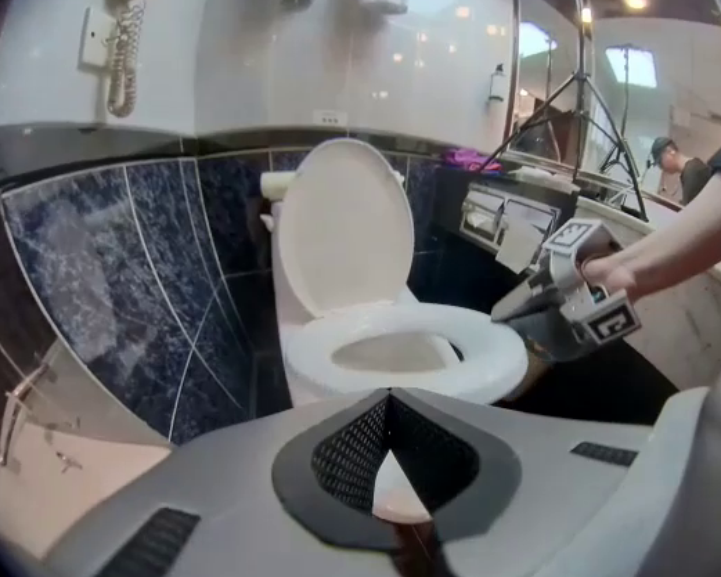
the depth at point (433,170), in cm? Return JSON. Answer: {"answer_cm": 70.8}
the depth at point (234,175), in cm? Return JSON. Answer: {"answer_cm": 54.8}
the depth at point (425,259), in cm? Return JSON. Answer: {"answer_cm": 92.9}
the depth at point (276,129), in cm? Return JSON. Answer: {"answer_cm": 51.1}
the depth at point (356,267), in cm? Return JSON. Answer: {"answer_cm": 55.7}
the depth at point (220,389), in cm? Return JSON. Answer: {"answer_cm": 51.5}
